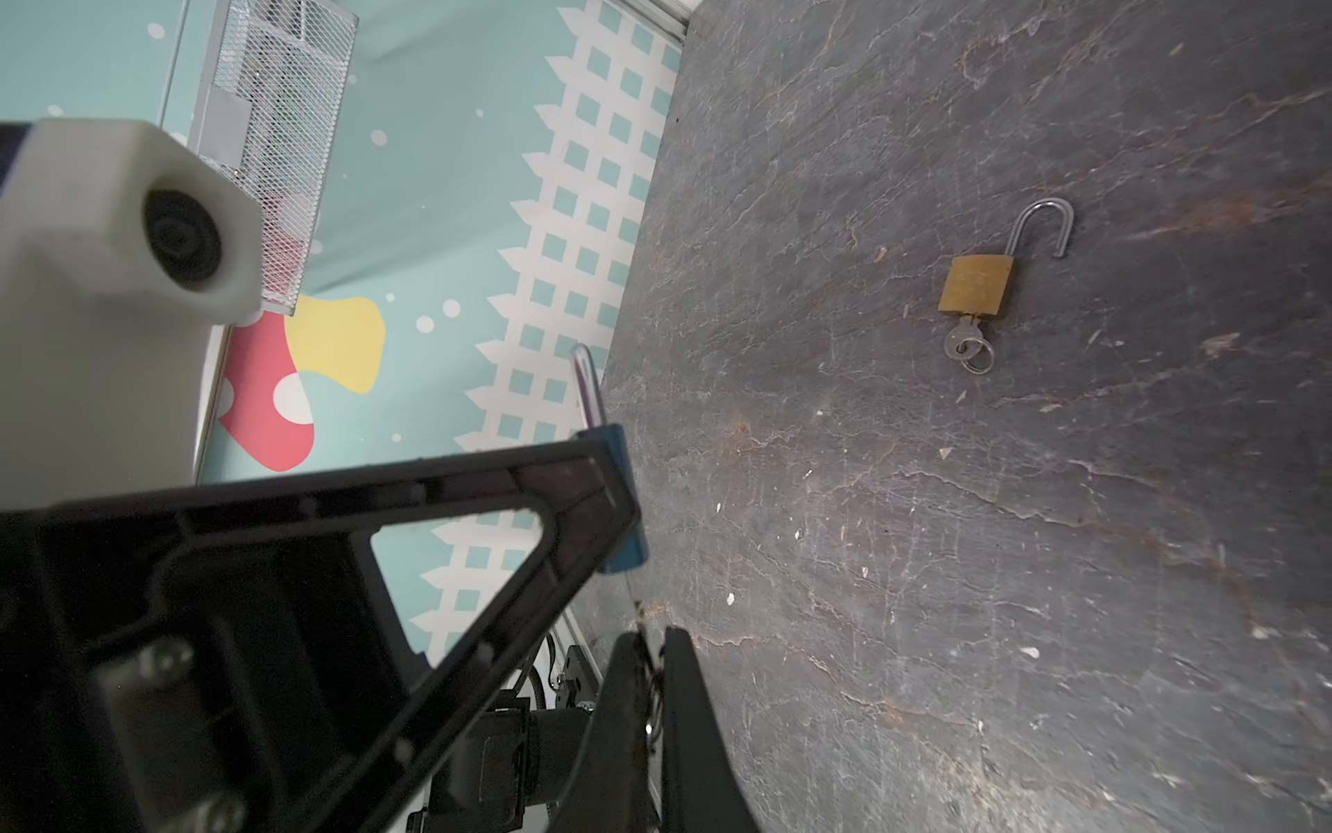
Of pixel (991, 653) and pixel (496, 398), pixel (991, 653) is lower.
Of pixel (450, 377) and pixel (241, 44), pixel (450, 377) is lower.
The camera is 21.6cm above the work surface.
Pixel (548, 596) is 19.0cm above the work surface.
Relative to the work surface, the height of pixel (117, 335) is 26.9cm.
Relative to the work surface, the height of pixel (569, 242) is 6.3cm.
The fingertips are 16.3cm off the work surface.
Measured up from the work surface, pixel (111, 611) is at 24.5cm.
